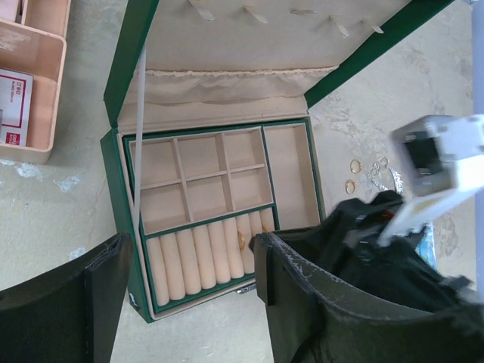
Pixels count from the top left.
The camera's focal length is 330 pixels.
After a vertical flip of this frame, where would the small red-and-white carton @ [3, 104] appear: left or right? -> left
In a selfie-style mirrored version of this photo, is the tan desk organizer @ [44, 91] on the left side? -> no
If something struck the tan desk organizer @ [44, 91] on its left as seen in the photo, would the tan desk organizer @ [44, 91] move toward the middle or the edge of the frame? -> the middle
